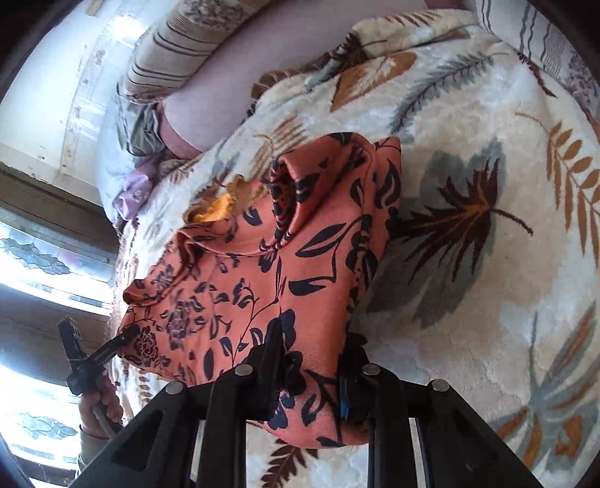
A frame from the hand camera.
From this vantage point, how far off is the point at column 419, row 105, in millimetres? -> 185 mm
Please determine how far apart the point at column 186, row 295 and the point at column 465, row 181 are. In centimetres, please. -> 34.2 cm
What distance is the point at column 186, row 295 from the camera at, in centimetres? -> 28.5 cm
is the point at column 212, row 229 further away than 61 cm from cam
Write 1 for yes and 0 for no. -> 0
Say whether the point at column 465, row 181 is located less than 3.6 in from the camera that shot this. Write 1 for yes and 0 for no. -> 0
